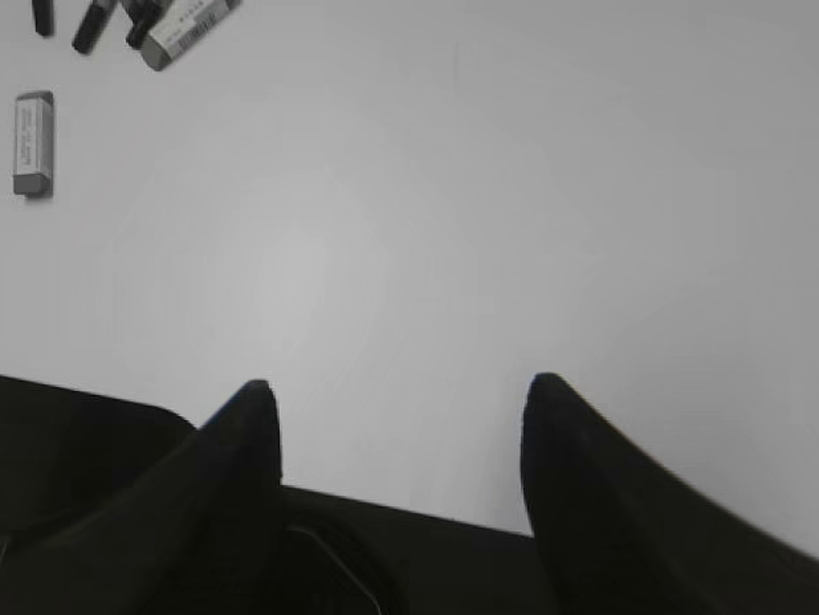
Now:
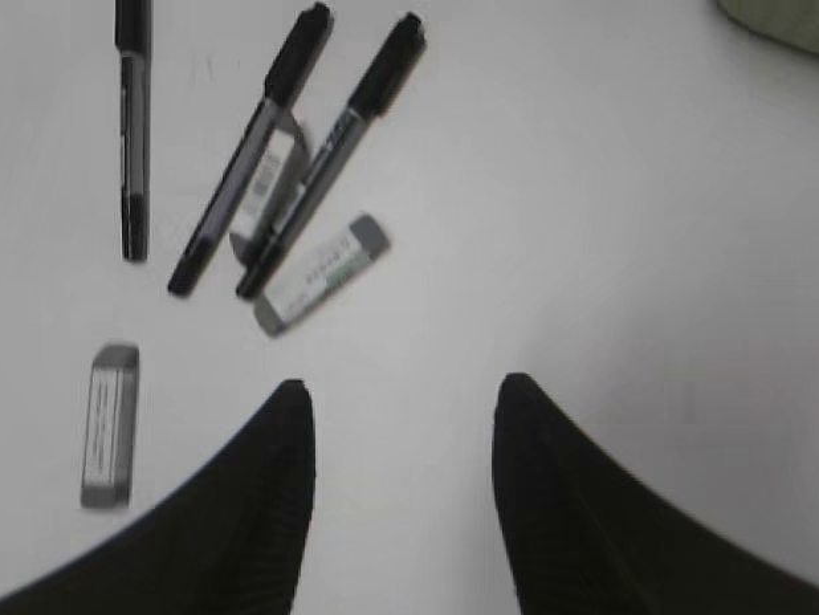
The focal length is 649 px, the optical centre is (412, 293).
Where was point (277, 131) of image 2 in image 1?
out of view
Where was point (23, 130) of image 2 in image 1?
out of view
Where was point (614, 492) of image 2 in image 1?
on the gripper
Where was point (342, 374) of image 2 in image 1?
[214, 86]
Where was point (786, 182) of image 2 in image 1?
out of view
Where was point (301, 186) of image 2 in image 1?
out of view
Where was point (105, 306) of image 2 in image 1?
[23, 68]
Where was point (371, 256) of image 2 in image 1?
[228, 5]
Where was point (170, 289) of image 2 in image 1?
[74, 47]
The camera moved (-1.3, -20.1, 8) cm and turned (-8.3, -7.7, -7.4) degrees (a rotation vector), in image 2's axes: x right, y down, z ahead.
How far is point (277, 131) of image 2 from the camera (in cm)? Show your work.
Same point in image 1: out of view, so can't triangulate
Depth by eye ≈ 26.0 cm
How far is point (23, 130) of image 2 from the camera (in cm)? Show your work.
Same point in image 1: out of view, so can't triangulate
Depth by eye ≈ 29.0 cm
